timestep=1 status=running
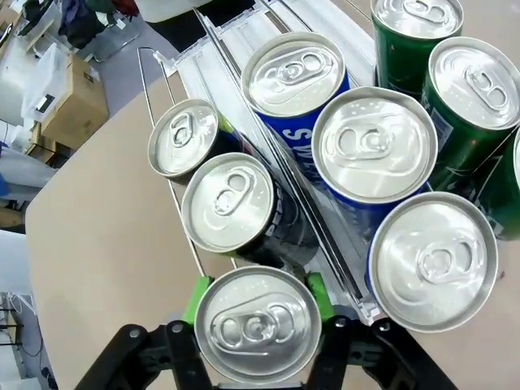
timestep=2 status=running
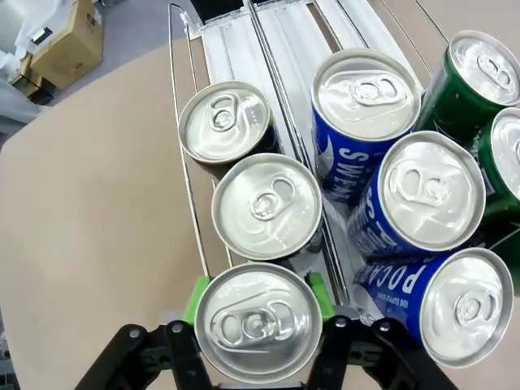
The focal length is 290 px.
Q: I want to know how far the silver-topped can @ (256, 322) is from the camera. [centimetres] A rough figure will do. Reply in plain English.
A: Close to 10 cm.
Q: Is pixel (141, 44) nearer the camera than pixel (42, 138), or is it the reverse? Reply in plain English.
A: That would be pixel (42, 138).
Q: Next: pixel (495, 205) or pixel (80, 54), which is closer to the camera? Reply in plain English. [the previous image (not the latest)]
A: Pixel (495, 205) is nearer the lens.
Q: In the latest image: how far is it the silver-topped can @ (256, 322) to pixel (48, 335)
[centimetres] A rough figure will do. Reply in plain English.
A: Around 36 cm.
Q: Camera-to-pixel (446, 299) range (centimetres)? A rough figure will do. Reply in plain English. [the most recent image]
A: Looks like 10 cm.
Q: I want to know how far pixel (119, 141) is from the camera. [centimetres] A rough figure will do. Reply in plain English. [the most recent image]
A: Maybe 32 cm.
